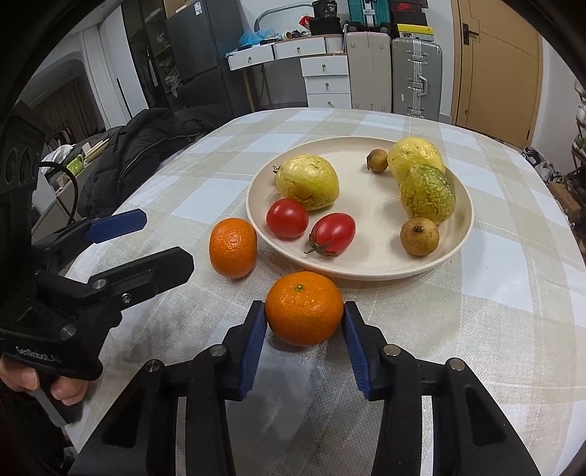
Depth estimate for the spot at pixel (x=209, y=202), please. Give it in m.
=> 0.244 m
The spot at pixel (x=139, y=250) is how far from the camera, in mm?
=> 212 mm
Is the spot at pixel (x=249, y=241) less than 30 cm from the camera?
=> Yes
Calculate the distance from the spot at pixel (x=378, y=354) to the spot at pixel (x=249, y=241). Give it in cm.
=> 11.2 cm
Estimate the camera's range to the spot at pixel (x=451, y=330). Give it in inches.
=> 4.7 in
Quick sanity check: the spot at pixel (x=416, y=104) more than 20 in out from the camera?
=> Yes
